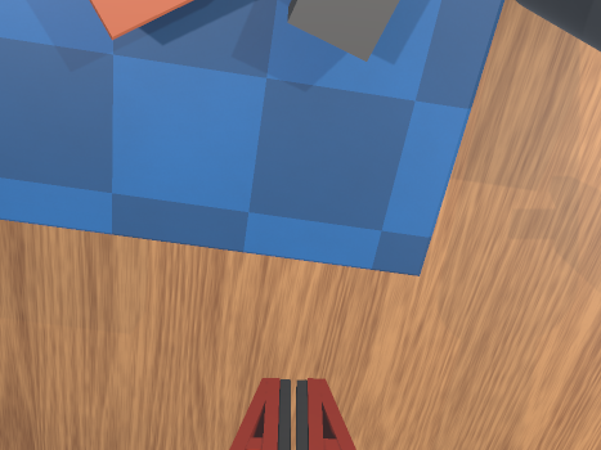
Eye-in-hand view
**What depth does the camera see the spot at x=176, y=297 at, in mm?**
~1077 mm

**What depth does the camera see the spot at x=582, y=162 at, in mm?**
~964 mm

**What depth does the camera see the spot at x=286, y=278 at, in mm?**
~1059 mm

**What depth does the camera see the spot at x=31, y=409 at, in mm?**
~1200 mm

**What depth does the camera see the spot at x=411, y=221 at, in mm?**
~280 mm

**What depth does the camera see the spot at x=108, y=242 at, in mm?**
~1025 mm

